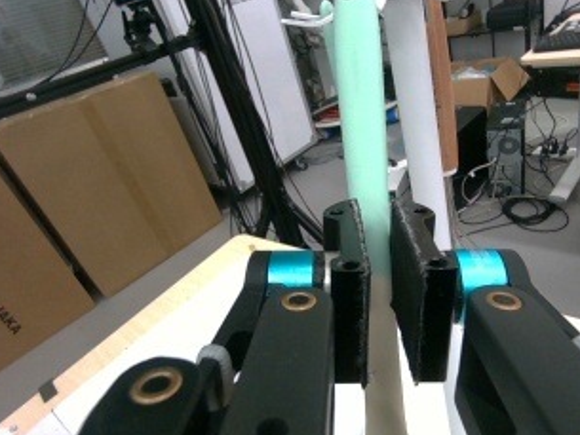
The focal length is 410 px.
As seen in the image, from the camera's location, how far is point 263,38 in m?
2.443

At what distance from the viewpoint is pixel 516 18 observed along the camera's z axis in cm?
245.4

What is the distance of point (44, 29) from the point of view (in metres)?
2.366

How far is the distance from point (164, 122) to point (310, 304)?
2.226 meters

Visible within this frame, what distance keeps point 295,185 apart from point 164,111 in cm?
84.1

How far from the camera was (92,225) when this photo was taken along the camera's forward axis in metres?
2.006

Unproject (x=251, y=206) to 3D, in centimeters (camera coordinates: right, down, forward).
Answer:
(-20.4, -6.4, 233.3)

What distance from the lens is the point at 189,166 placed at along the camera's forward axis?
227.4 centimetres

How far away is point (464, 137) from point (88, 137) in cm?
165.2

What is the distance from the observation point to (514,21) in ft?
8.112

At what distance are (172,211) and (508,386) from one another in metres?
2.289

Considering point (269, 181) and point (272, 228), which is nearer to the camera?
point (269, 181)

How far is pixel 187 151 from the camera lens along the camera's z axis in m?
2.257

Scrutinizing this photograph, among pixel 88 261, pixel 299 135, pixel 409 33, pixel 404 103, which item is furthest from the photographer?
pixel 299 135

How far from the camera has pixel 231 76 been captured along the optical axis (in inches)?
57.99

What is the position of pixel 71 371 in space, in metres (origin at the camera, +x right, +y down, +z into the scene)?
(-0.359, 0.255, 0.718)

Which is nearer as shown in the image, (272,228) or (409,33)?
(409,33)
